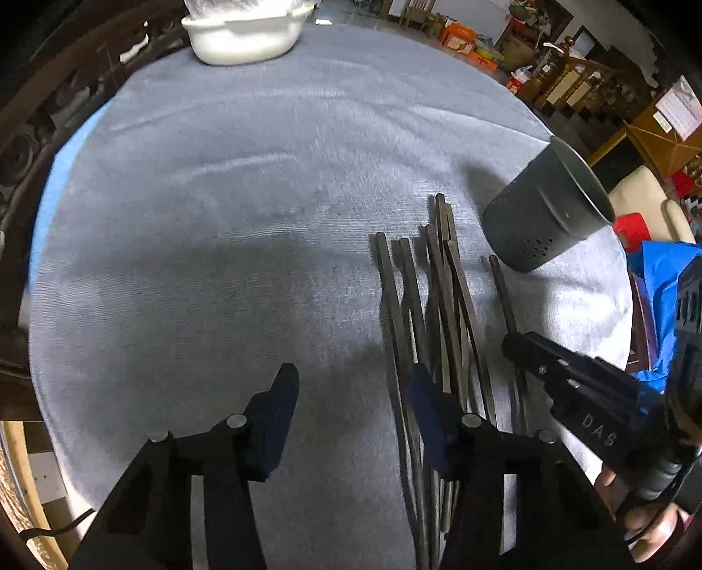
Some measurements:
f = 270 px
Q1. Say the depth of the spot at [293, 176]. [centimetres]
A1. 17.7 centimeters

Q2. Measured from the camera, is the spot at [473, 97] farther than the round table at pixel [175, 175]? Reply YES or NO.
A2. YES

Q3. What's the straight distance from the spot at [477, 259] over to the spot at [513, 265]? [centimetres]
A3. 3.5 centimeters

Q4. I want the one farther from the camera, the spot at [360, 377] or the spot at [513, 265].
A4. the spot at [513, 265]

